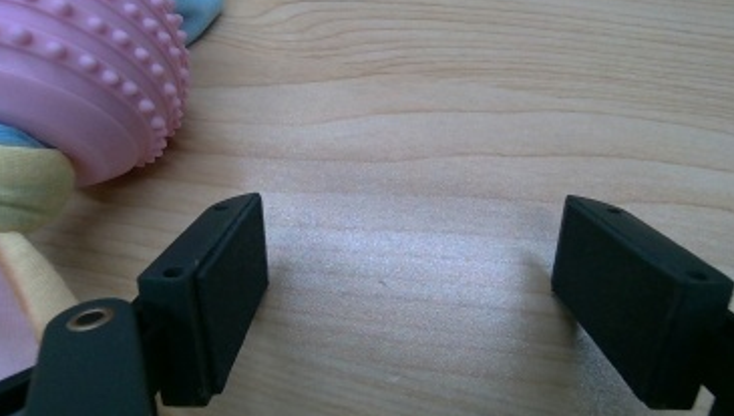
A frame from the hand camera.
The spot at pixel x=491, y=95 appears at a camera distance of 12.9 cm.
Measured from the camera, the spot at pixel x=529, y=63 is 13.6 cm away.
Measured point to point, the spot at pixel x=212, y=89 and the spot at pixel x=423, y=121 are 6.4 cm apart.
The distance between the lens and the spot at pixel x=423, y=121 is 12.5 cm.
Comparing the spot at pixel x=212, y=89 with the spot at pixel x=473, y=199, the nearer to the camera is the spot at pixel x=473, y=199.
The photo places the spot at pixel x=732, y=352 at a depth of 5.9 cm.
The scene depth at the spot at pixel x=475, y=312 is 9.8 cm.
